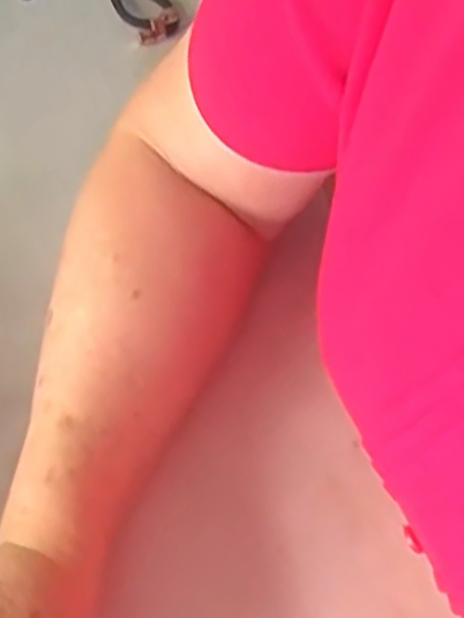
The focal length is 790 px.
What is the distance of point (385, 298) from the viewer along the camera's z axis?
293 mm

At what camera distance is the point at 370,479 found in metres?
0.401

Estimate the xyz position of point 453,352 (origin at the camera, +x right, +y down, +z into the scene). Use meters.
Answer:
(0.074, 0.015, 0.269)

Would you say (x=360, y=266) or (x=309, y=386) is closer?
(x=360, y=266)

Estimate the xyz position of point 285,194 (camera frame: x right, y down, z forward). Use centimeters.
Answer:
(2.6, -5.6, 40.6)

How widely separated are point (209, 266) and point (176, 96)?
0.084 metres

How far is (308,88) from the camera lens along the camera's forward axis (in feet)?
1.060

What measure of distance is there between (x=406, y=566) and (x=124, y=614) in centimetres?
14.0

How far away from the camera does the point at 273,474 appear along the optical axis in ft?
1.287

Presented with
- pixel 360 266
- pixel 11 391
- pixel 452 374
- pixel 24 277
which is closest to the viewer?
pixel 452 374

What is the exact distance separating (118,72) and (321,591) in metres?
0.358

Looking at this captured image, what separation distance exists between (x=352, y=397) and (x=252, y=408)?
0.099m

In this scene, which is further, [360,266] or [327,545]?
[327,545]

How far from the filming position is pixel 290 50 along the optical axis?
0.318 m

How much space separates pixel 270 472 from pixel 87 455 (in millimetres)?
101

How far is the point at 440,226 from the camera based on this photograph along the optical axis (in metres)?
0.267

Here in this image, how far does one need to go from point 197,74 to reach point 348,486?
21.1 centimetres

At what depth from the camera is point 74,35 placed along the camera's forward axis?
0.550 metres

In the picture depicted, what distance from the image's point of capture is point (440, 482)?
0.905 feet

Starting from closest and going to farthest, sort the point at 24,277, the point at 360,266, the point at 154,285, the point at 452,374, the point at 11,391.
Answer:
the point at 452,374 < the point at 360,266 < the point at 154,285 < the point at 11,391 < the point at 24,277

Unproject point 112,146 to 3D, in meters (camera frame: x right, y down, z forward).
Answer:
(-0.061, -0.082, 0.410)

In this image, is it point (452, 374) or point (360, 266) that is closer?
point (452, 374)

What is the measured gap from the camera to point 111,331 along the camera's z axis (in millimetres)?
360
